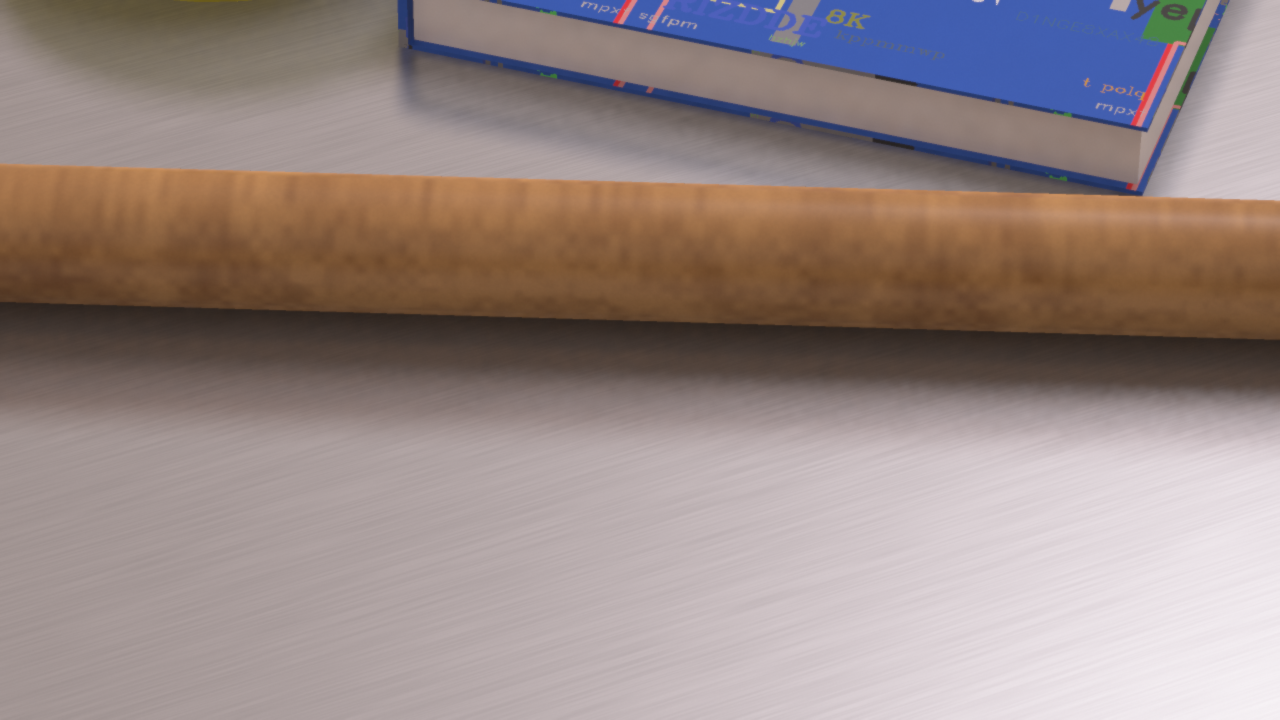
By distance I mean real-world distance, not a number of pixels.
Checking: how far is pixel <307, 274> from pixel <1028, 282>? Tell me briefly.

Straight-line distance, pixel <307, 274> to pixel <1028, 282>: 5.1 in.

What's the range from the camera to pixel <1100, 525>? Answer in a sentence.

Pixel <1100, 525> sits 34.6 in from the camera.

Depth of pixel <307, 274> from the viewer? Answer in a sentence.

The scene depth at pixel <307, 274> is 35.8 in.

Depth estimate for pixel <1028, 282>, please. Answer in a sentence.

The scene depth at pixel <1028, 282> is 35.6 in.

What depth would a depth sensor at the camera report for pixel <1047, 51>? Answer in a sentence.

The z-distance from the camera to pixel <1047, 51> is 38.0 in.

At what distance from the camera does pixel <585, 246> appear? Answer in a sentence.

From the viewpoint of this photo, pixel <585, 246> is 35.7 in away.

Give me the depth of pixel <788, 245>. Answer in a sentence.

The scene depth at pixel <788, 245> is 35.7 in.

